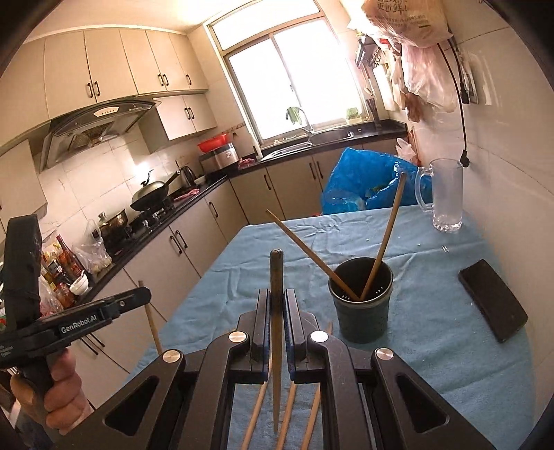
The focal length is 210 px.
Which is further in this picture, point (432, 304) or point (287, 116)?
point (287, 116)

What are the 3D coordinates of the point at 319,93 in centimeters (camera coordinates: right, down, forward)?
(43.2, -136.9, 160.9)

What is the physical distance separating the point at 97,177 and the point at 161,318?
1.125 metres

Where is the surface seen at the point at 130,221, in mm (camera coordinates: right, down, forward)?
(-1118, -143, 1396)

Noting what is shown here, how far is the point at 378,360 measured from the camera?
0.063 m

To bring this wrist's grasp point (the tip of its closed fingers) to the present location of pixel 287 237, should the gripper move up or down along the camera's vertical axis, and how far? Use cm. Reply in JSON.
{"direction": "up", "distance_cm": 4.4}

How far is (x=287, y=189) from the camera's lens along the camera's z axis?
160.8cm

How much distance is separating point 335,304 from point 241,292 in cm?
25.6

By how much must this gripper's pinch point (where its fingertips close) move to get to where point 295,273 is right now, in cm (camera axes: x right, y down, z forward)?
(4.6, 3.5, 31.9)

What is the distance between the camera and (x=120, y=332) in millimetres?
768

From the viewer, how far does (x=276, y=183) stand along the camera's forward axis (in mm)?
1608

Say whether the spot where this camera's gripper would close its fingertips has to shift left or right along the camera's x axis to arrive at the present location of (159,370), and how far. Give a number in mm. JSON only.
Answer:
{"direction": "left", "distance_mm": 40}

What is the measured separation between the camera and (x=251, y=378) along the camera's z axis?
6.6 centimetres

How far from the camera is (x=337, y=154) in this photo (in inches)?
52.46

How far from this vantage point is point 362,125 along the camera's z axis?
1.563 m

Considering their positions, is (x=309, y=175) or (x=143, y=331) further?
(x=309, y=175)

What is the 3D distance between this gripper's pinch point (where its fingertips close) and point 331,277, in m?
0.147

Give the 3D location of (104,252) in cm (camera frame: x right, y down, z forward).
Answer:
(-85.5, 6.6, 82.4)

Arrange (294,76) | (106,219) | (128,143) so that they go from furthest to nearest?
(294,76) → (128,143) → (106,219)

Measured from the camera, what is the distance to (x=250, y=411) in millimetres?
219

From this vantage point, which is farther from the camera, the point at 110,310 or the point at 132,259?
the point at 132,259

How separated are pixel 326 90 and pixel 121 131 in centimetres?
182.5

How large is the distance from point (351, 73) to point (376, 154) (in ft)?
4.412

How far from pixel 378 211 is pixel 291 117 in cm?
142.3

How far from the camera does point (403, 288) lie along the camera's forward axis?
30.8 centimetres

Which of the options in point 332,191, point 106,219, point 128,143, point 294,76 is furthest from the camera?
point 294,76

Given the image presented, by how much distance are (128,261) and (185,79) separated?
1.719 metres
